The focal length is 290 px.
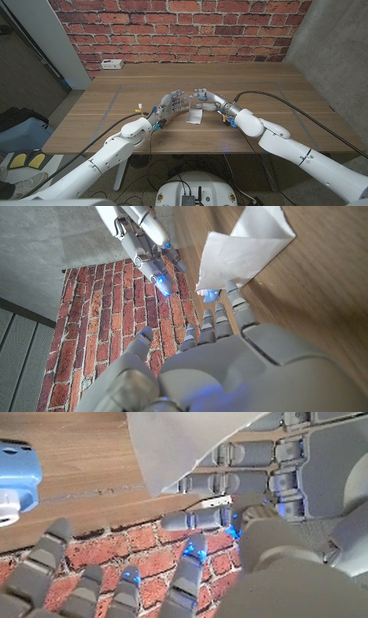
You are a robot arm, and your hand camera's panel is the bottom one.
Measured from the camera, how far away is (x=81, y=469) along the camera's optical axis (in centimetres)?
33.4

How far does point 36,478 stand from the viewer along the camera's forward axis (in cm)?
23.9

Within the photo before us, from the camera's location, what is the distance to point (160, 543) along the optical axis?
0.835 metres

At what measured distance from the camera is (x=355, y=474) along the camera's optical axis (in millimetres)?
230

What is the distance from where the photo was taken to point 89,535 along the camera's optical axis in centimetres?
69.1

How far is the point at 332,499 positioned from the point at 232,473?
0.073m

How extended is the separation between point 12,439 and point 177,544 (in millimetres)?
679

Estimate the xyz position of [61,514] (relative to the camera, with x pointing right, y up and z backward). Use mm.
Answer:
(-200, 1, -461)

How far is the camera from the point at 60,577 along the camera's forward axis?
1.991ft

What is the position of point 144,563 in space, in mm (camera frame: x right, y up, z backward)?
(-108, -122, -777)

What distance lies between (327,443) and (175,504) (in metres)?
0.555

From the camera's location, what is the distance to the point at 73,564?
0.638 metres

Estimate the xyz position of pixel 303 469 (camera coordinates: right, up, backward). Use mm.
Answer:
(85, 28, -234)

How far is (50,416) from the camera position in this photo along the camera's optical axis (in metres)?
0.222

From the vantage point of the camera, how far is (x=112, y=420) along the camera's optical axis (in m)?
0.265
